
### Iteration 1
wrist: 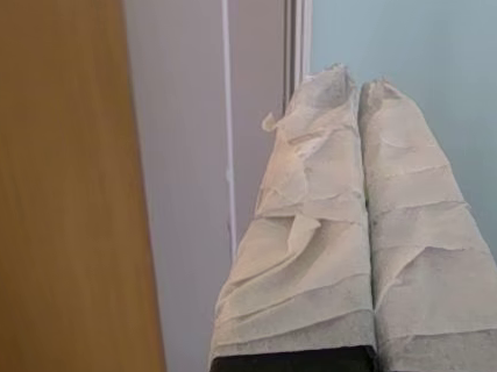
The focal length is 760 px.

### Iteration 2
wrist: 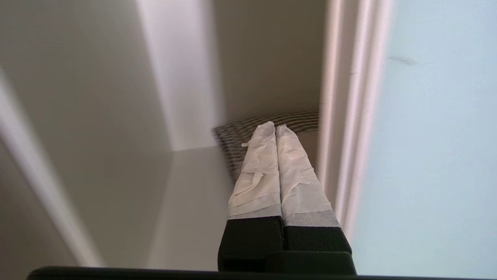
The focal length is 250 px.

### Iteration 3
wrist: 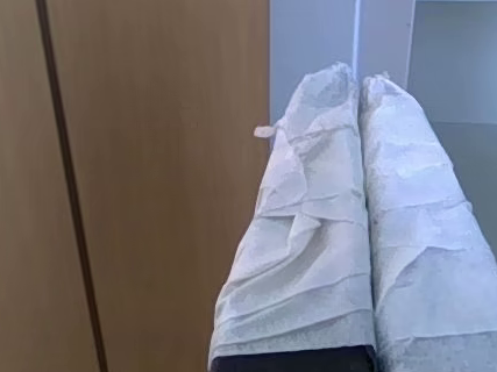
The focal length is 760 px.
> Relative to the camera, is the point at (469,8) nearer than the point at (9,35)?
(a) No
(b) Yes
a
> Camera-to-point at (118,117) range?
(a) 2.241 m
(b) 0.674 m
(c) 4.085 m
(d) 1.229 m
b
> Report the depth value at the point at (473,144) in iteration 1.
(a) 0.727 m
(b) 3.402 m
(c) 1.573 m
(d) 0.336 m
a
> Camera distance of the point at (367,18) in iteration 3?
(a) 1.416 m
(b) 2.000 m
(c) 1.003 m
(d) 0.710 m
d
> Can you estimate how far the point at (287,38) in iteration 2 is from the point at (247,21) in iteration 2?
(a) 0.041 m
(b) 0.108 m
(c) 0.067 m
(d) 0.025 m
b
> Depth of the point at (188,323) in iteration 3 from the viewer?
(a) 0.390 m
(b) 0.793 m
b
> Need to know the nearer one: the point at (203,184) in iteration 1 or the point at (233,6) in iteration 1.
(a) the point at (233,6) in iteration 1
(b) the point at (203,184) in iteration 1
a
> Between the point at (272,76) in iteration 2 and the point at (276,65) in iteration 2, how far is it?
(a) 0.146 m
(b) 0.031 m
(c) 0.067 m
b
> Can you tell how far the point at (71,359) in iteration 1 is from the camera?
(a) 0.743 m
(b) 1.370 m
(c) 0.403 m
a
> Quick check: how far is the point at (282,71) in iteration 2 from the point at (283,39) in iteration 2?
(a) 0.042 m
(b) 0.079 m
b
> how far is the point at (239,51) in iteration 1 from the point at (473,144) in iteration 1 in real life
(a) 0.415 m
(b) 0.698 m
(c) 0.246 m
c
